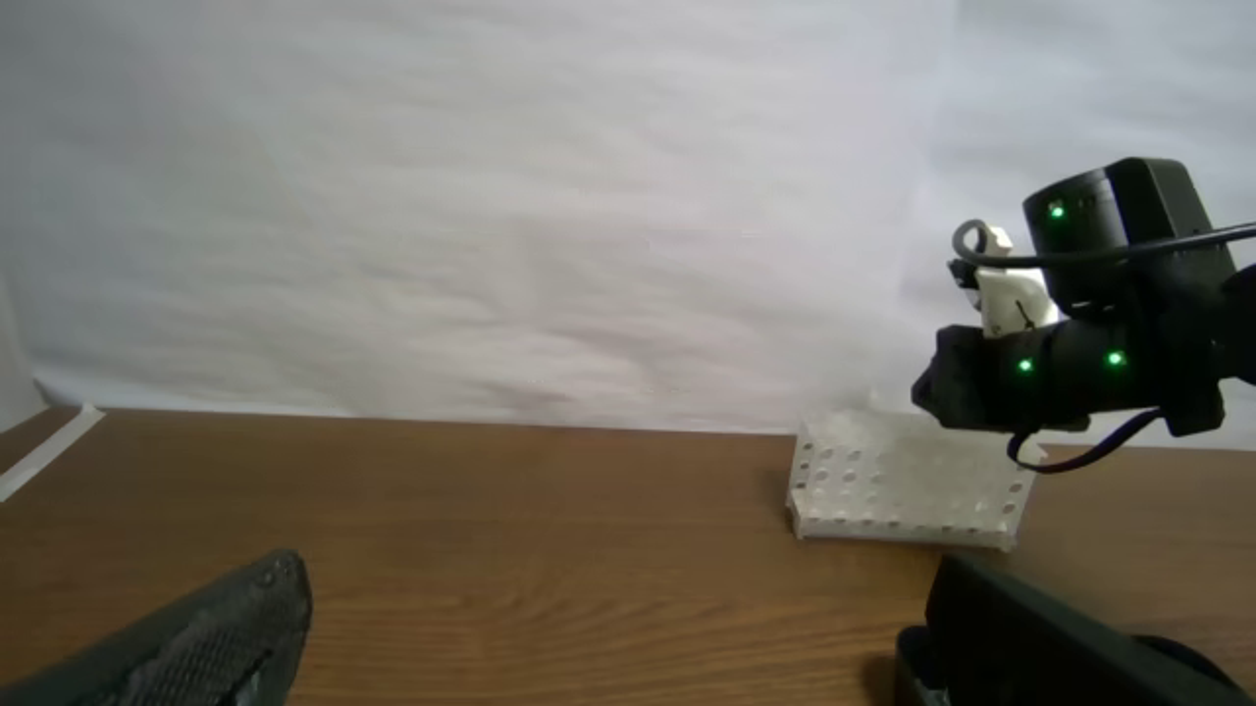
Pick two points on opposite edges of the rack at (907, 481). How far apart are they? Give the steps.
Physical size ≈ 18.8 cm
Edge pixels: (789, 471), (1031, 487)
Size in pixels = √((1031 − 789)² + (487 − 471)²) = 243 px
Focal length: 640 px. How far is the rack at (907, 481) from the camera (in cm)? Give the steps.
Depth = focal length × physical size ÷ size in pixels = 640 × 18.8 ÷ 243 = 49.5 cm
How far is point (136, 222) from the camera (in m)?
0.599
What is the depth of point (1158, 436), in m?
0.714
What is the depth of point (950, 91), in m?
0.566
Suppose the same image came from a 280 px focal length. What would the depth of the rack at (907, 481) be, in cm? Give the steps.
Depth = focal length × physical size ÷ size in pixels = 280 × 18.8 ÷ 243 = 21.7 cm
